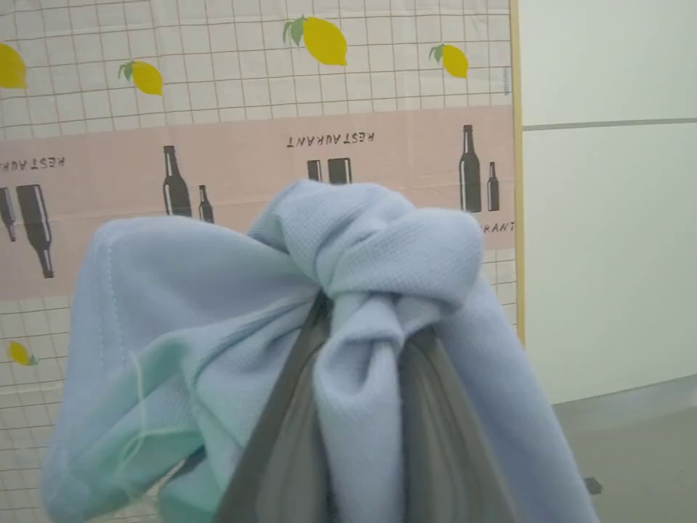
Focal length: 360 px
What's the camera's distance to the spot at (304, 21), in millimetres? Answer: The camera is 606 mm from the spot at (304, 21).
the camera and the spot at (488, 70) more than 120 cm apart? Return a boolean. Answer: False
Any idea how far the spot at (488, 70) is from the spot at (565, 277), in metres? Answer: I get 0.614 m.
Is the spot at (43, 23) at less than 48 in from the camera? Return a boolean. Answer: True
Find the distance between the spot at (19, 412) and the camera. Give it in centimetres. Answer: Looks like 77.7 cm.
